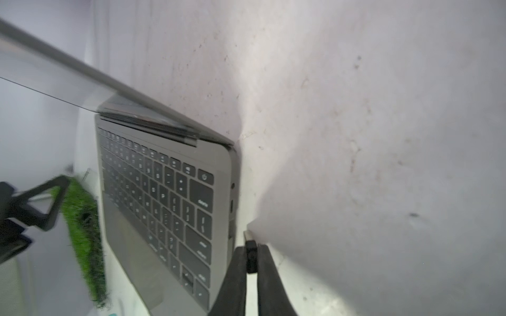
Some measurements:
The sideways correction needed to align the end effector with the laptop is 6.7 centimetres left.
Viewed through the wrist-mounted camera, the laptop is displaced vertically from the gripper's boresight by 1.7 centimetres up.
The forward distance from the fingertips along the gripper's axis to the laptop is 6.3 centimetres.
